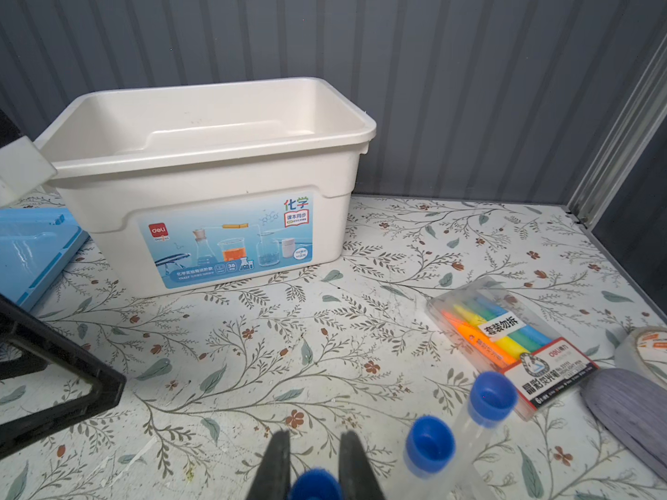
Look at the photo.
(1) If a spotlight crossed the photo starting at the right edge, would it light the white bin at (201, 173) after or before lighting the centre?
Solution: after
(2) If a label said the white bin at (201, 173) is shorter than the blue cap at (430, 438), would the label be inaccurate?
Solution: yes
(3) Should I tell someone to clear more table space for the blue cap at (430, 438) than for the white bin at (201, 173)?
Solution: no
